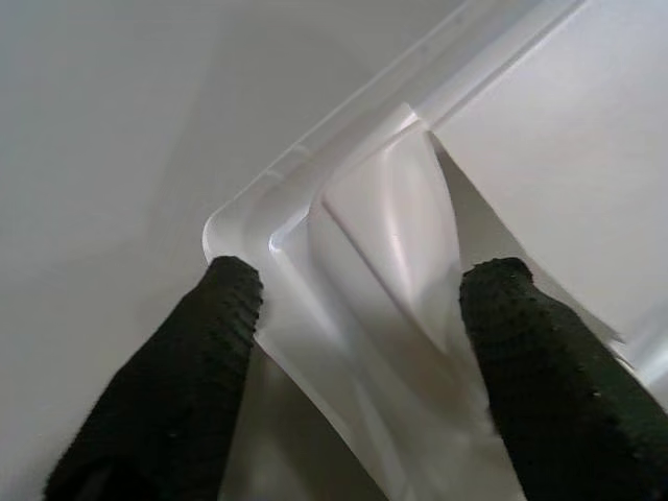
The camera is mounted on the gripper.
Quick one: depth of the spot at pixel <527, 161>? (Unit: meters)
about 0.107 m
Work out how far the spot at pixel <234, 402> is from the camera's viewpoint. (Unit: meters)
about 0.073 m
Estimate, in the real 3D scene, the distance from the spot at pixel <305, 260> to the spot at pixel <171, 287>. (Unit: meters)
about 0.035 m
Say how far the spot at pixel <313, 283> is from the spot at pixel <61, 353>. (Unit: meters)
about 0.063 m
